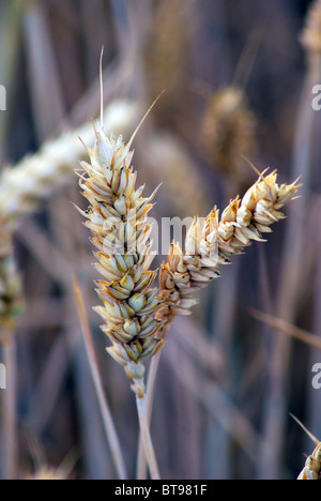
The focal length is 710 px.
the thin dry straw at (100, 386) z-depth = 228 mm
